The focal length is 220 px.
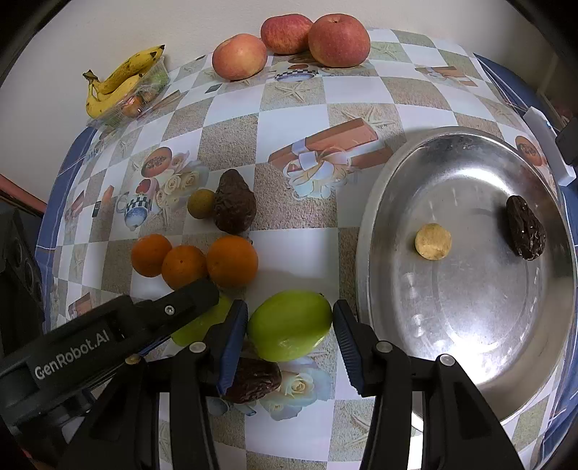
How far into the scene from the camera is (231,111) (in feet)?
0.654

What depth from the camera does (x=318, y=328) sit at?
0.352 feet

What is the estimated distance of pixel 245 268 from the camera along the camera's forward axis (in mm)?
136

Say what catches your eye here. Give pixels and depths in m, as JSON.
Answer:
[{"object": "small green fruit", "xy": [201, 203], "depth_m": 0.159}, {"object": "dark avocado", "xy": [234, 206], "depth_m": 0.142}, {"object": "small yellow fruit", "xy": [432, 241], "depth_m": 0.118}, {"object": "steel tray", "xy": [470, 289], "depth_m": 0.120}, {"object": "dark wrinkled fruit", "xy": [253, 380], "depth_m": 0.115}]

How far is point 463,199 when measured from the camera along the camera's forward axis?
134 millimetres

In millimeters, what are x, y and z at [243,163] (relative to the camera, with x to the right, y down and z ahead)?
(-39, -75, 182)

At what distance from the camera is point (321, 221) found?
0.514 feet

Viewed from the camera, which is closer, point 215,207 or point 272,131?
point 215,207

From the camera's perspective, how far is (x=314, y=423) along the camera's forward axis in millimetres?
121

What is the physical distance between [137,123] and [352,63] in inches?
12.96

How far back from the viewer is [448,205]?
0.136 m

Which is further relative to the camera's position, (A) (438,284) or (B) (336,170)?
(B) (336,170)

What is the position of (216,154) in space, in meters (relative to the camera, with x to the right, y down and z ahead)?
(-0.069, -0.091, 0.192)

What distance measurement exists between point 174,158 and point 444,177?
0.261 m

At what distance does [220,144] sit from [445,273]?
8.82 inches

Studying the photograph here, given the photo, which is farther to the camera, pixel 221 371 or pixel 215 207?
pixel 215 207

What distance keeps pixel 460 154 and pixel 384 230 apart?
101mm

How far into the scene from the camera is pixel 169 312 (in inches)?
3.57
